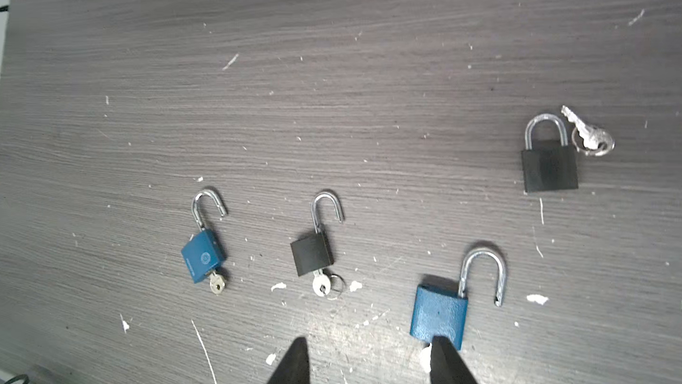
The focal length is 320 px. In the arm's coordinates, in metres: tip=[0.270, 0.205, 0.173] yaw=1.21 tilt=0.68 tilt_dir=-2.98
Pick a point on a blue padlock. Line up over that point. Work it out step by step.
Blue padlock: pixel (203, 253)
Going straight down, the gripper lands at: (448, 263)
Offset right in the picture: about -0.227 m
Offset up in the picture: about 0.001 m
Picture right, in the arm's axes = (cos(yaw), sin(yaw)) = (cos(1.21), sin(1.21)) = (0.353, 0.936)
Picture up, in the arm's axes = (-sin(yaw), cos(yaw)) = (-0.936, 0.353)
Move = offset right * picture right + offset up * picture up = -0.227 * (0.353, 0.936) + 0.001 * (-0.936, 0.353) = (-0.081, -0.212) m
Goal = tip + move = (0.270, 0.205) + (-0.081, -0.212) = (0.189, -0.007) m
Length of the move = sqrt((-0.081)^2 + (-0.212)^2) = 0.227 m
Lined up before moving (within 0.02 m)? 0.227 >= 0.02, so no
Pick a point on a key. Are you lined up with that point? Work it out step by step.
Key: pixel (596, 137)
Going straight down, the gripper lands at: (448, 263)
Offset right in the picture: about 0.101 m
Offset up in the picture: about 0.083 m
Picture right, in the arm's axes = (cos(yaw), sin(yaw)) = (cos(1.21), sin(1.21)) = (0.353, 0.936)
Picture up, in the arm's axes = (-sin(yaw), cos(yaw)) = (-0.936, 0.353)
Move = offset right * picture right + offset up * picture up = 0.101 * (0.353, 0.936) + 0.083 * (-0.936, 0.353) = (-0.042, 0.124) m
Goal = tip + move = (0.270, 0.205) + (-0.042, 0.124) = (0.228, 0.329) m
Length of the move = sqrt((-0.042)^2 + 0.124^2) = 0.131 m
Lined up (within 0.02 m)? 0.131 >= 0.02, so no
